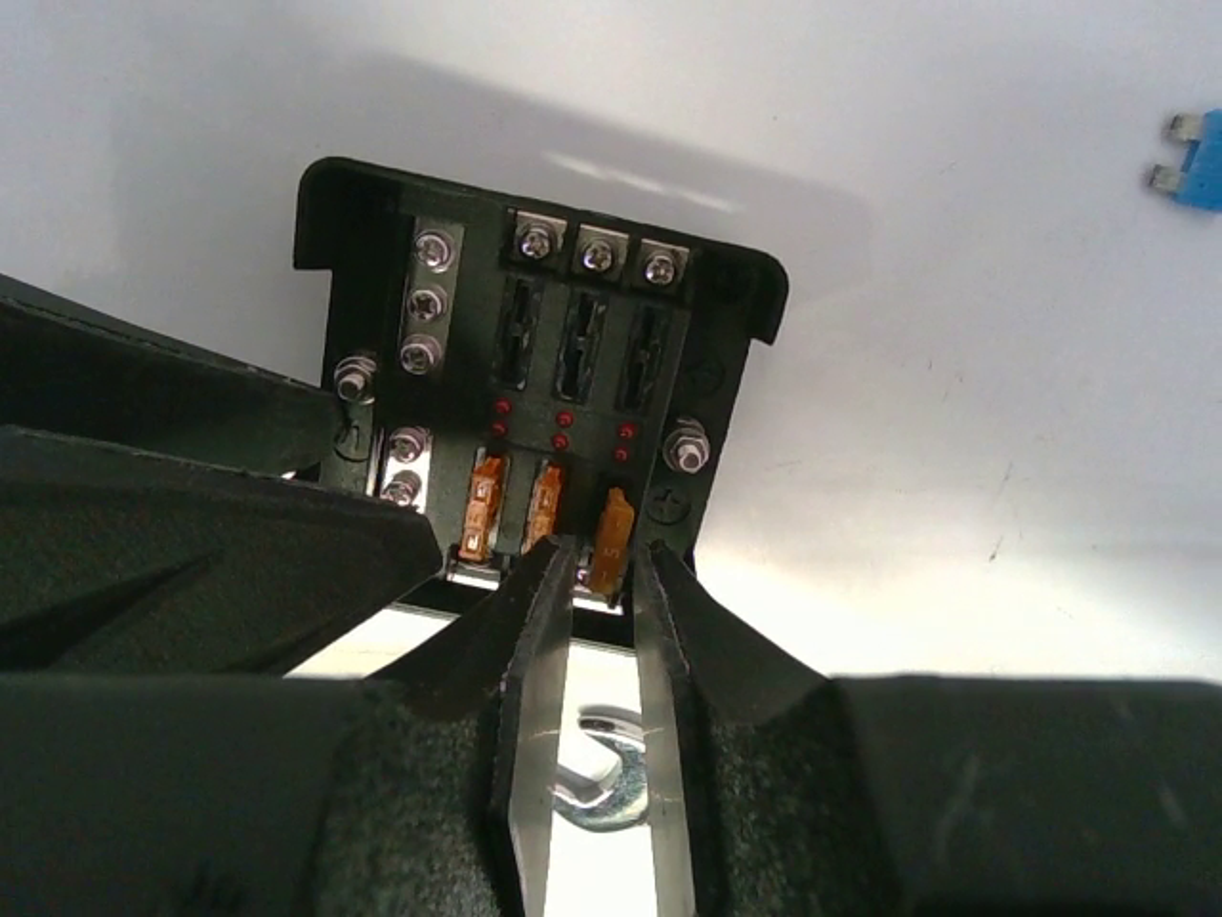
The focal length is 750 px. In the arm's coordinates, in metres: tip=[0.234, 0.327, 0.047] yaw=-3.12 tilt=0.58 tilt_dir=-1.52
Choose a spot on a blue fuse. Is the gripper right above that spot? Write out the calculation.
Blue fuse: pixel (1194, 186)
Going straight down, the gripper lands at: (589, 542)
Error right in the picture ≈ 0.126 m
Error up in the picture ≈ 0.070 m
Picture right, in the arm's axes = (cos(yaw), sin(yaw)) = (cos(-3.12), sin(-3.12)) = (-1.000, -0.022)
Picture up, in the arm's axes = (-sin(yaw), cos(yaw)) = (0.022, -1.000)
Move = error right × picture right + error up × picture up = 0.126 × (-1.000, -0.022) + 0.070 × (0.022, -1.000) = (-0.124, -0.073) m
Target = tip + move = (0.234, 0.327) + (-0.124, -0.073) = (0.110, 0.254) m
Distance to move = √((-0.124)² + (-0.073)²) = 0.144 m
Lined up (within 0.02 m)? 0.144 ≥ 0.02, so no
